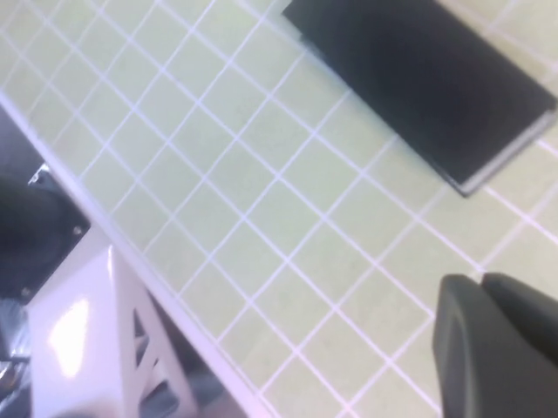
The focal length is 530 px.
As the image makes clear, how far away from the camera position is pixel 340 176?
14.33 inches

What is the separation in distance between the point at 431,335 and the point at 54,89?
39.8cm

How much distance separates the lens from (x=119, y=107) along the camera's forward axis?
466 mm

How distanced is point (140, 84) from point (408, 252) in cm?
27.5

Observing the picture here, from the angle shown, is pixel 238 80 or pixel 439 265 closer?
pixel 439 265

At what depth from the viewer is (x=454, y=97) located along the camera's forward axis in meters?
0.31

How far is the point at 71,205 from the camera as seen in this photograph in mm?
435

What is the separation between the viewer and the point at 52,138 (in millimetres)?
486

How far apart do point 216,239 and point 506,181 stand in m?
0.20

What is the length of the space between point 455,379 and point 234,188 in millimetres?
304

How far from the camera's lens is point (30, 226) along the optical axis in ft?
1.27

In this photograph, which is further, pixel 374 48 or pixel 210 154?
pixel 210 154

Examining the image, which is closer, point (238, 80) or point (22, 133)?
point (238, 80)

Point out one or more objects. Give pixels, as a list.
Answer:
- black glasses case (428,82)

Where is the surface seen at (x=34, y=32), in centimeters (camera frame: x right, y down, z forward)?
(-24.1, -18.6, 52.9)

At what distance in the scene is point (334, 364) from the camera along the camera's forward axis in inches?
14.06

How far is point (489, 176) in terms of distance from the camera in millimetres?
315

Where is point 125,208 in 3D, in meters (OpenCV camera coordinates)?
(-0.125, -0.010, 0.438)
